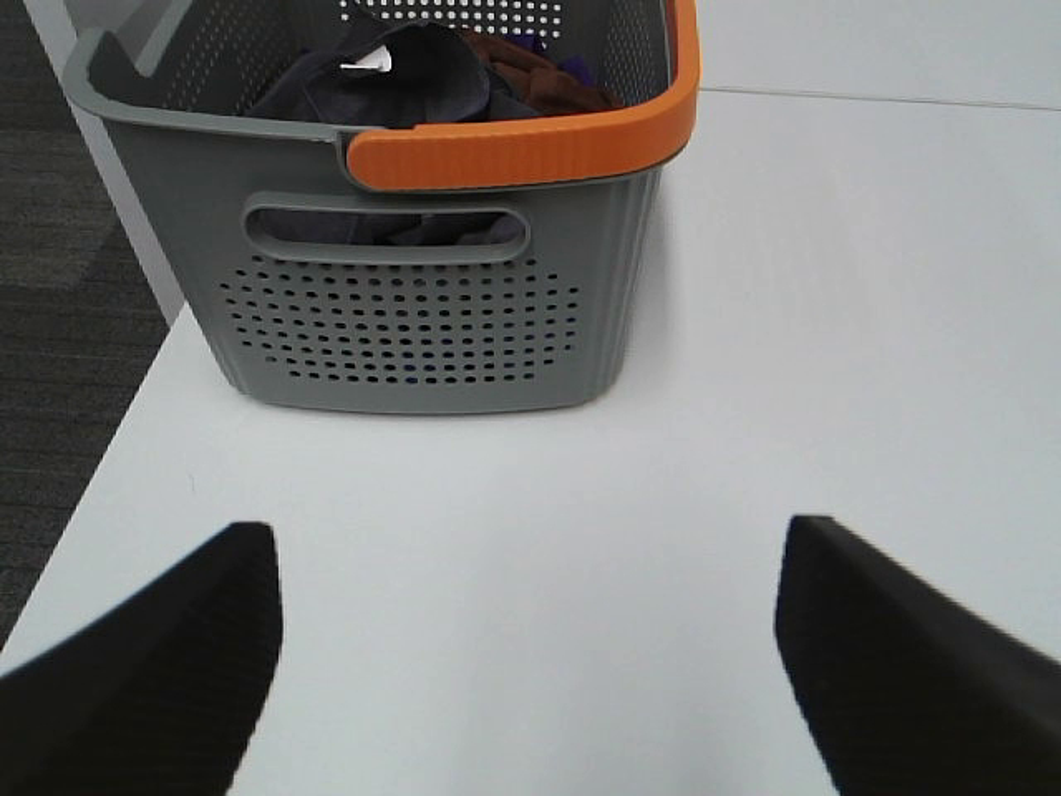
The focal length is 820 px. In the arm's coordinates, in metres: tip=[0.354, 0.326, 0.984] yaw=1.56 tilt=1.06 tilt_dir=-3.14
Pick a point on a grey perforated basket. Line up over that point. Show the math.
Grey perforated basket: pixel (514, 324)
Where the gripper would land: below the image
Offset right in the image ≈ -0.006 m
Offset up in the image ≈ 0.215 m
Image right, in the arm's axes = (cos(yaw), sin(yaw)) = (cos(1.56), sin(1.56)) = (0.011, 1.000)
Image up, in the arm's axes = (-sin(yaw), cos(yaw)) = (-1.000, 0.011)
Move = offset right × image right + offset up × image up = -0.006 × (0.011, 1.000) + 0.215 × (-1.000, 0.011) = (-0.215, -0.004) m
Target = tip + move = (0.354, 0.326) + (-0.215, -0.004) = (0.139, 0.322) m
Distance to move = √((-0.215)² + (-0.004)²) = 0.215 m
Already lined up (within 0.02 m)? 0.215 ≥ 0.02, so no
